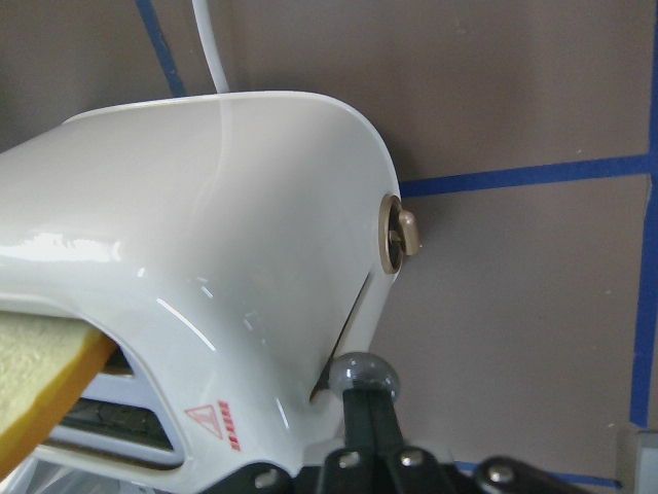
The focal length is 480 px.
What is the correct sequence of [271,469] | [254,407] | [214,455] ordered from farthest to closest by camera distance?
1. [214,455]
2. [254,407]
3. [271,469]

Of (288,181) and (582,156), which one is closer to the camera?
(288,181)

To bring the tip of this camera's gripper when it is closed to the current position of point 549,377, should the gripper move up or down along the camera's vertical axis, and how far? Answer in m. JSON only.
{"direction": "down", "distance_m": 0.026}

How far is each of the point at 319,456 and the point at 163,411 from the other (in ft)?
0.201

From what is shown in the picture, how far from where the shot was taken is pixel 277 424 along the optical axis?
0.492 feet

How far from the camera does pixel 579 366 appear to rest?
29.6 cm

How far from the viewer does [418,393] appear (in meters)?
0.354

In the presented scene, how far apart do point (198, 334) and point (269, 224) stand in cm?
4.3

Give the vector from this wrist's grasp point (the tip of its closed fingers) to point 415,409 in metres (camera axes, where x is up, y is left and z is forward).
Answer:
(-0.066, -0.051, 0.204)

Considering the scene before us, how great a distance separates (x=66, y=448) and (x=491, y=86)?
0.258 m

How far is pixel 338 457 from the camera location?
0.373ft

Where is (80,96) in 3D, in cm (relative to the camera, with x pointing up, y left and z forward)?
(9.5, 16.4, 30.5)

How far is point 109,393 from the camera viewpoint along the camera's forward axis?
0.177 meters

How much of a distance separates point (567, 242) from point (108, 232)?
22.3 centimetres

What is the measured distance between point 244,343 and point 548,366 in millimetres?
236

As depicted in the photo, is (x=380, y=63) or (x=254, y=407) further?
(x=380, y=63)

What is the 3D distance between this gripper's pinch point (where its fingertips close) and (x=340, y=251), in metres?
0.064

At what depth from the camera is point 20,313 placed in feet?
0.597

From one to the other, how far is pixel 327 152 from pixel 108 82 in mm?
174

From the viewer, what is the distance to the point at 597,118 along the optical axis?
0.219 metres

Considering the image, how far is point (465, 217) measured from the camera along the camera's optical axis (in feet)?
0.874

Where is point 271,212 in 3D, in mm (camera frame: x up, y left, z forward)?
(11, 22, 164)

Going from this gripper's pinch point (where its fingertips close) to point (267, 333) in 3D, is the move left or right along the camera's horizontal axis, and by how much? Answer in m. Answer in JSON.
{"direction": "left", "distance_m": 0.031}

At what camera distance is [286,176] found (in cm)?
18.0

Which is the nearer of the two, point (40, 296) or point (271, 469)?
point (271, 469)

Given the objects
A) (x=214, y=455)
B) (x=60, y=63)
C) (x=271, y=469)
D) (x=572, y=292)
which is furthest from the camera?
(x=60, y=63)

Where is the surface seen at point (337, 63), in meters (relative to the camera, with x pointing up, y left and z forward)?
(0.092, -0.001, 0.242)
